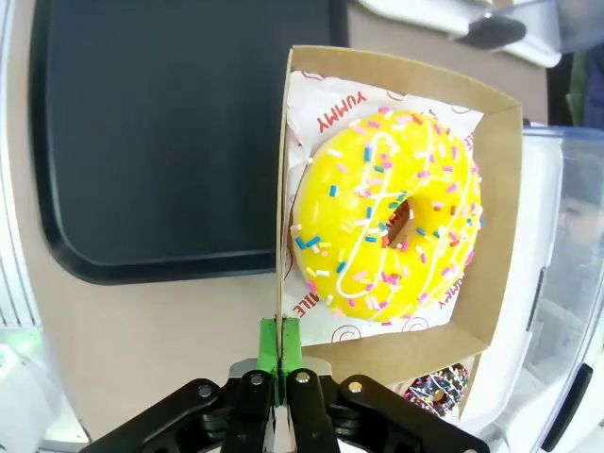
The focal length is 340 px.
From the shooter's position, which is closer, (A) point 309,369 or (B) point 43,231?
(A) point 309,369

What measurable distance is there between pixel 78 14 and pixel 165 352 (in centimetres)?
31.8

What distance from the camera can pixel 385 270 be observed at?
13.1cm

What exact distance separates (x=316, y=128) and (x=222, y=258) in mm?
174

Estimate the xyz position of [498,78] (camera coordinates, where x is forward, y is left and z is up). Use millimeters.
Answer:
(309, -219, 173)

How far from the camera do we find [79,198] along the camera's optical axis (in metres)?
0.242

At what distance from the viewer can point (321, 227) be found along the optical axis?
4.93 inches

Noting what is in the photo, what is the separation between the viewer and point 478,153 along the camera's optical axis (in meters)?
0.172

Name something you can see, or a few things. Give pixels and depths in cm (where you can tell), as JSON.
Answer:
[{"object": "brown cardboard holder", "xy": [499, 237], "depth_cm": 17.2}, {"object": "yellow donut", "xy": [387, 226]}]

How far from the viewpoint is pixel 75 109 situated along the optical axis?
0.730ft

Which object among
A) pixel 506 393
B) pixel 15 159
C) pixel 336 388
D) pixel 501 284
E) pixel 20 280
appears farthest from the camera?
pixel 506 393

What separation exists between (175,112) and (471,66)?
29.3 cm

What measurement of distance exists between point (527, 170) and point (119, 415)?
0.548 m

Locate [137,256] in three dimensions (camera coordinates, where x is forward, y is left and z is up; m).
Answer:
(0.265, 0.140, -0.019)

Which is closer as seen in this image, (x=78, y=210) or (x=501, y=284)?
(x=501, y=284)

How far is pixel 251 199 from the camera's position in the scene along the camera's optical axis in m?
0.279

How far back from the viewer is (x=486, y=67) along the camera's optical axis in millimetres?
302

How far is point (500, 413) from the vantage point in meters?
0.435
